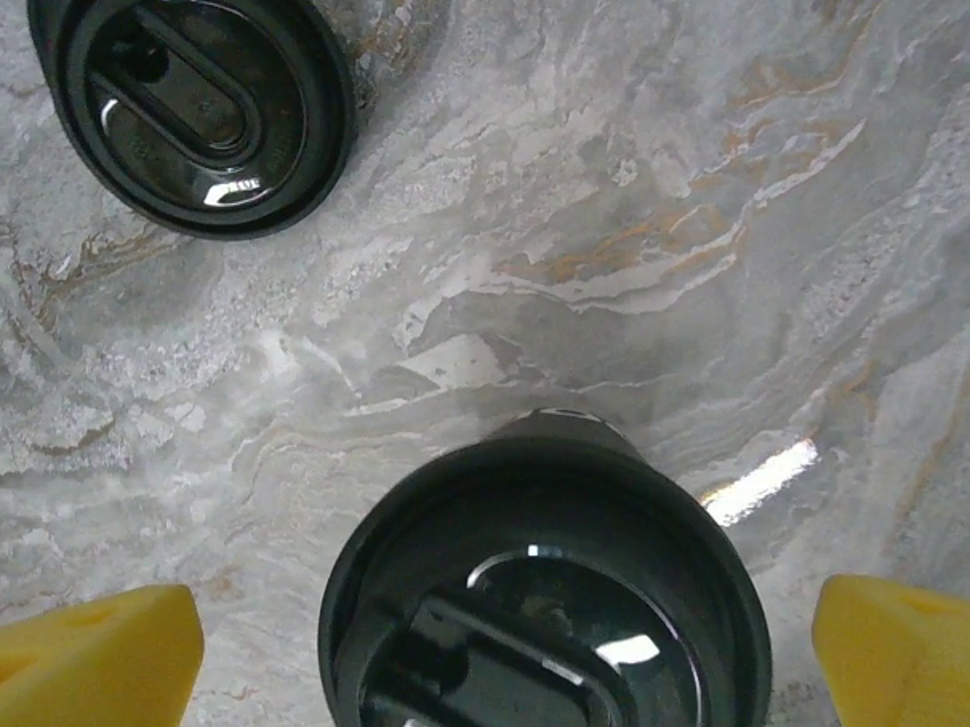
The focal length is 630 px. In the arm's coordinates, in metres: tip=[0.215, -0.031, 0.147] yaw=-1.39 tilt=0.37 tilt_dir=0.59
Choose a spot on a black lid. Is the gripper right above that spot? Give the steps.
Black lid: pixel (205, 101)
Where the gripper would land: (519, 574)
Gap right in the picture ≈ -0.102 m
Gap up in the picture ≈ 0.109 m
Picture right, in the arm's axes = (cos(yaw), sin(yaw)) = (cos(-1.39), sin(-1.39)) = (0.180, -0.984)
Picture up, in the arm's axes = (-sin(yaw), cos(yaw)) = (0.984, 0.180)
Move = gap right × picture right + gap up × picture up = -0.102 × (0.180, -0.984) + 0.109 × (0.984, 0.180) = (0.089, 0.120) m
New position = tip + move = (0.215, -0.031) + (0.089, 0.120) = (0.304, 0.089) m
Distance to move = √(0.089² + 0.120²) = 0.149 m
Lined up (within 0.02 m)? 0.149 ≥ 0.02, so no
